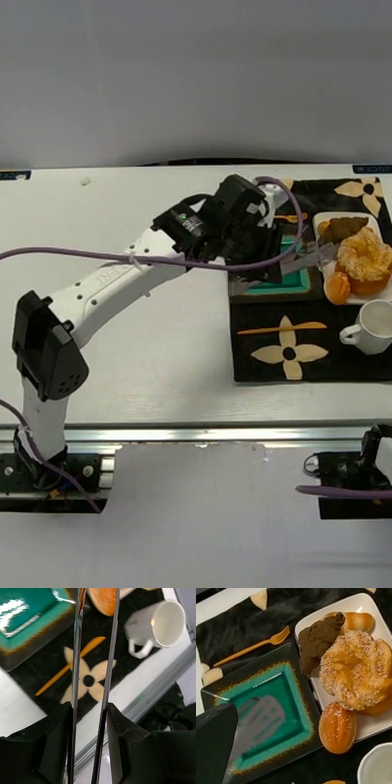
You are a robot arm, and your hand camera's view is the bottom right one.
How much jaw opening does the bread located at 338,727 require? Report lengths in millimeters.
56 mm.

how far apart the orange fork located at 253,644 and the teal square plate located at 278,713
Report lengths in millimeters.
162 mm.

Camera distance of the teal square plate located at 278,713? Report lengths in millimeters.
604 mm.

